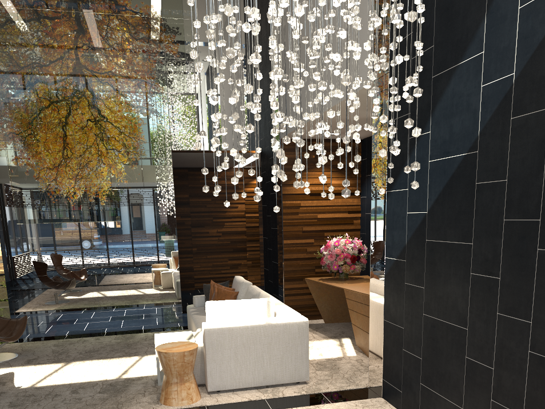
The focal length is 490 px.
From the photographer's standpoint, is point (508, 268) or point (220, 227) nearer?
point (508, 268)

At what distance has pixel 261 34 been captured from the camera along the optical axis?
880cm

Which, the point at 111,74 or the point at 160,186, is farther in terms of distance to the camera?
the point at 160,186

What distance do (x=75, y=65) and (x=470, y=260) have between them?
636 cm

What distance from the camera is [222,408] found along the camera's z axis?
13.6 feet

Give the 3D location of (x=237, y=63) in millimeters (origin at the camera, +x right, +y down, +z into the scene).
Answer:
(-169, -655, 2589)

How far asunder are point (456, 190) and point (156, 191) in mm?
6155

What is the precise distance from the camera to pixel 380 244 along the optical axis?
4.42 m

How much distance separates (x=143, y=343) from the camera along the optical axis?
655 cm

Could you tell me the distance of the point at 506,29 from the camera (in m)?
3.00

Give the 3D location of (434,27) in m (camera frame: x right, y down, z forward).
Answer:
(1.10, -1.16, 3.72)

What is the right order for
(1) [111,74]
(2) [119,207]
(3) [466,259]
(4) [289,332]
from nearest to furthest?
(3) [466,259]
(4) [289,332]
(1) [111,74]
(2) [119,207]

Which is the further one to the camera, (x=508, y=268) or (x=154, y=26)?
(x=154, y=26)

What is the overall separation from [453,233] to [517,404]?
1187 millimetres

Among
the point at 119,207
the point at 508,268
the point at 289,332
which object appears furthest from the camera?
the point at 119,207

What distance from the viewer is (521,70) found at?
9.37ft

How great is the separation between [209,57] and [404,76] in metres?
1.65

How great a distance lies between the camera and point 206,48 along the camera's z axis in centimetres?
892

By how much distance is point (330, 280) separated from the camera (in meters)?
7.14

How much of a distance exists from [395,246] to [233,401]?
201cm

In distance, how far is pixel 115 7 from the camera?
7707 millimetres

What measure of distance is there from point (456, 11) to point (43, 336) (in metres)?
6.66

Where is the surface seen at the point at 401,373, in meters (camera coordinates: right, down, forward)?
(1.09, 1.40, 3.97)
